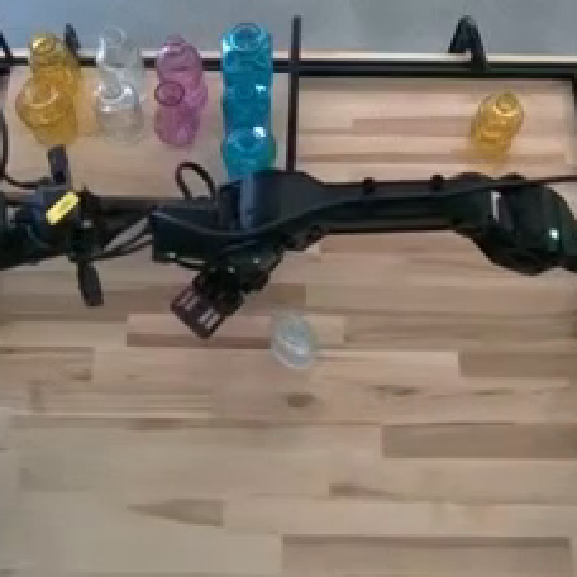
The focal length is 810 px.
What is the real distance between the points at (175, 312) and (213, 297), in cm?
4.5
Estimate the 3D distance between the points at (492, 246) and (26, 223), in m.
0.486
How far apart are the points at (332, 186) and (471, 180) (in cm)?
12.6
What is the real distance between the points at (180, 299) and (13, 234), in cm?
19.3
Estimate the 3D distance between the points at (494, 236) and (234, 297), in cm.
30.4
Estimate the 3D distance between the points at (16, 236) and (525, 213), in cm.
52.5
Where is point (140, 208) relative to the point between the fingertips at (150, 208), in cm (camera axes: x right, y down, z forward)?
-1.0, 0.0, -0.9
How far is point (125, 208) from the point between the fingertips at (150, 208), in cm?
3.1
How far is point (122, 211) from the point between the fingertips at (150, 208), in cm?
3.2
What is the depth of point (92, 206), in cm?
89.3
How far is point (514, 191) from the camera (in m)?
0.777
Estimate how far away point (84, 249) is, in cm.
88.2
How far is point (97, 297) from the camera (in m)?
0.859
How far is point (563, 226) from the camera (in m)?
0.780
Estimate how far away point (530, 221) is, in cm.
75.9
